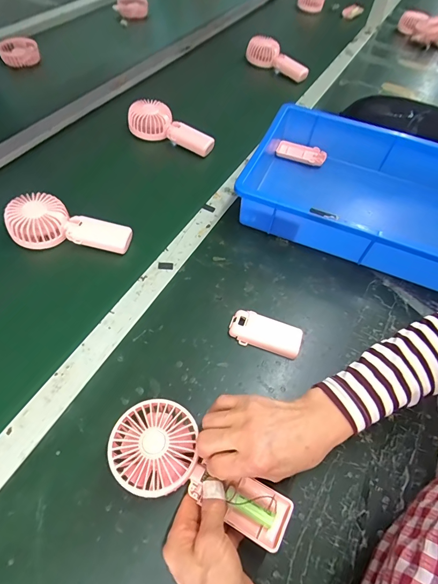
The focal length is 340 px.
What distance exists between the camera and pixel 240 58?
1011mm

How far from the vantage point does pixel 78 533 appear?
316 mm

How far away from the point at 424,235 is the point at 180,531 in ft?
2.238

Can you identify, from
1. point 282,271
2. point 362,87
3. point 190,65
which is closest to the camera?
point 282,271

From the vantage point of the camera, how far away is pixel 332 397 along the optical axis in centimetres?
31.4

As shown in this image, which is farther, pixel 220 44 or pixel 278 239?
pixel 220 44

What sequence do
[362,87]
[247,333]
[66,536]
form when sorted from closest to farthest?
[66,536], [247,333], [362,87]

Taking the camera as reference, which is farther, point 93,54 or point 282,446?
point 93,54

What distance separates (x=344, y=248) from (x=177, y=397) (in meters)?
0.334

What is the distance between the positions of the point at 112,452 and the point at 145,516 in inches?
2.86

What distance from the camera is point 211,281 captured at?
502 millimetres

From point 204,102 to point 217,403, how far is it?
1.152 meters

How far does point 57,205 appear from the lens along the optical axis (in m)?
0.533

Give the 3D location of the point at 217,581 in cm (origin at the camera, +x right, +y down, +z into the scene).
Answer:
(-0.1, 21.4, 24.5)

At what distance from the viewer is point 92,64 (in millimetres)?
1072

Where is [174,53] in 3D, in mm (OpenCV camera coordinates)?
(-122, -651, 952)

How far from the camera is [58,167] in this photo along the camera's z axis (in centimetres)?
74.2

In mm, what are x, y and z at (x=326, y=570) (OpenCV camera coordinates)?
(103, 267, 319)

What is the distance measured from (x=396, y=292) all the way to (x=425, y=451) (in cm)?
22.9

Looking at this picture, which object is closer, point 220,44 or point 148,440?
point 148,440

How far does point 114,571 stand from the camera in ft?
0.995

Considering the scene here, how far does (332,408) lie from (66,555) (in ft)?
0.916

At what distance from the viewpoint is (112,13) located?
105.0 centimetres
